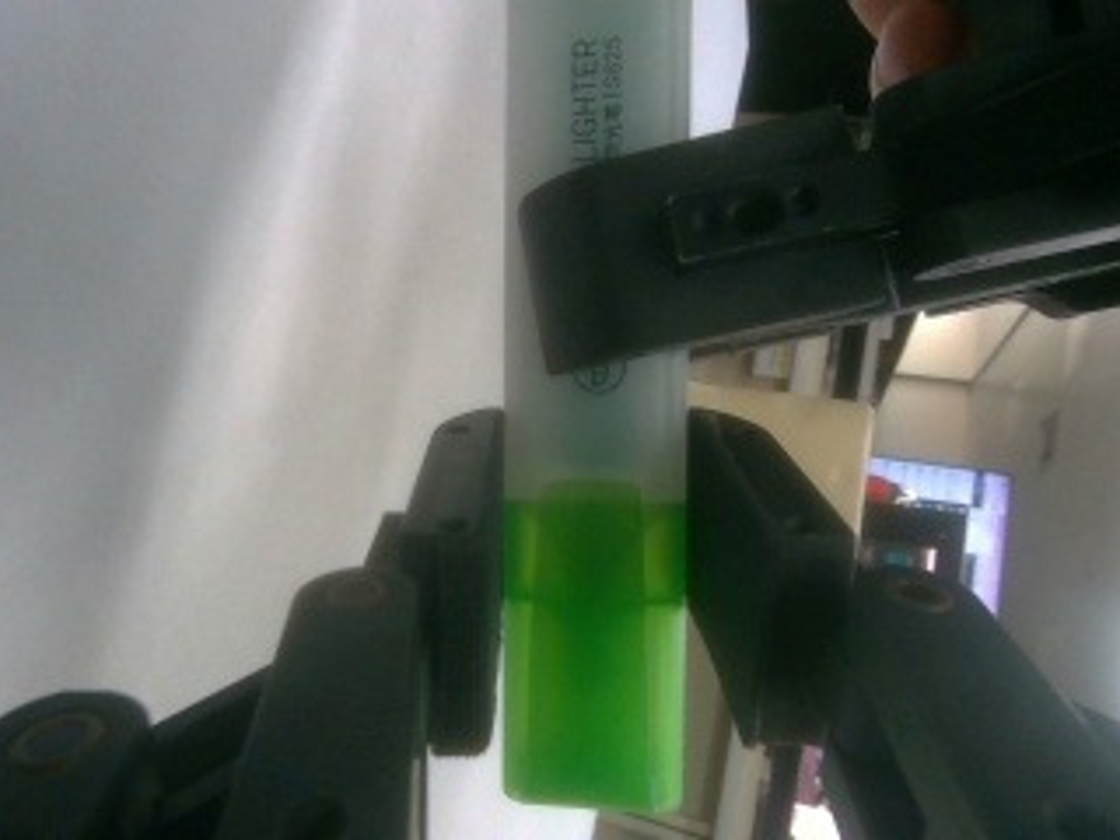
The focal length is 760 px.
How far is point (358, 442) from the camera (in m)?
0.167
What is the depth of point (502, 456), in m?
0.086
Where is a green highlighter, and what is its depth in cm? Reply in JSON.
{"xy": [596, 50], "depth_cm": 8.6}
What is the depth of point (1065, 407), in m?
3.052
